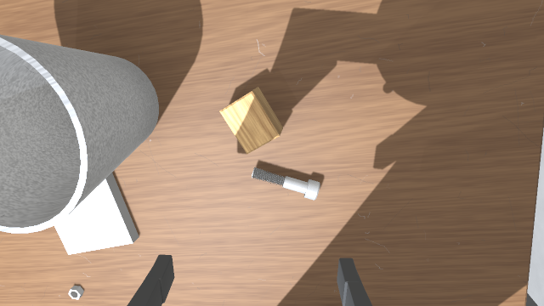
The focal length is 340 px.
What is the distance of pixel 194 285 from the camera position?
0.881 ft

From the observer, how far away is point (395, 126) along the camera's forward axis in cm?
21.0

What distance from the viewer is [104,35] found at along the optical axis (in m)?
0.22

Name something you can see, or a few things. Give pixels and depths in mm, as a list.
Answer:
- nut (76, 292): 287 mm
- bolt (290, 183): 220 mm
- cup (47, 130): 210 mm
- tile (98, 221): 251 mm
- block (252, 121): 198 mm

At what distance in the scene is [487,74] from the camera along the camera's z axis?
19.4cm

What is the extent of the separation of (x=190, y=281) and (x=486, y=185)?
0.725ft

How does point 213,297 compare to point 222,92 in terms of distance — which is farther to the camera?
point 213,297

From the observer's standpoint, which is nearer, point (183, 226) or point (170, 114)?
point (170, 114)

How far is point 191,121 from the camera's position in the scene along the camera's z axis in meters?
0.23

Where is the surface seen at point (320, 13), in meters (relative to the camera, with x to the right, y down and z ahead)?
(0.028, -0.080, 0.196)

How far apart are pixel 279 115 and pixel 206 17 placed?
0.07m

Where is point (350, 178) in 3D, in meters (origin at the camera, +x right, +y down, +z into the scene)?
(0.052, 0.016, 0.224)

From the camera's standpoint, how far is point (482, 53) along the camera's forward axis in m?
0.19

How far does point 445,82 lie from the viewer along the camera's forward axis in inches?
7.82

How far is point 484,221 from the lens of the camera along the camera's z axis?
221 mm

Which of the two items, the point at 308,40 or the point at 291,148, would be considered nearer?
the point at 308,40

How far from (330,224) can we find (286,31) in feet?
0.43

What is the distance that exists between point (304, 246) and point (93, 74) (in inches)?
6.75
